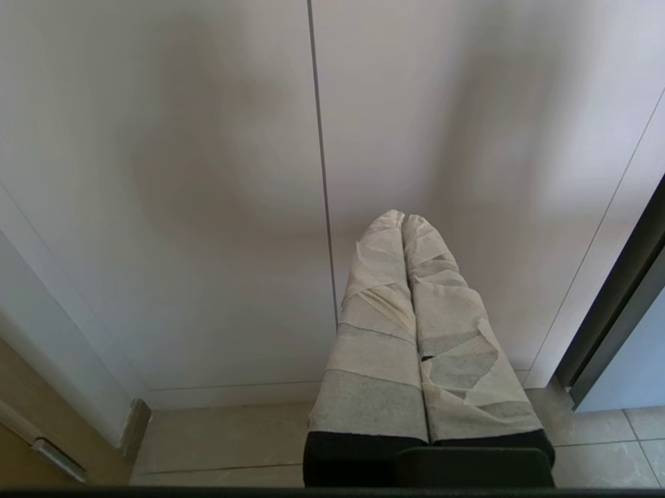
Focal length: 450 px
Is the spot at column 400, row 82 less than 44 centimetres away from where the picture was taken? no
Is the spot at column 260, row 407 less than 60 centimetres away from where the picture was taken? no
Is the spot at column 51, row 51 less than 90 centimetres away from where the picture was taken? yes
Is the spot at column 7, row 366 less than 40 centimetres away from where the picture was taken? no
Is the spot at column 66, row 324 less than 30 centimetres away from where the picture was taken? no
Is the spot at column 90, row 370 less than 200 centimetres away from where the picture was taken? yes
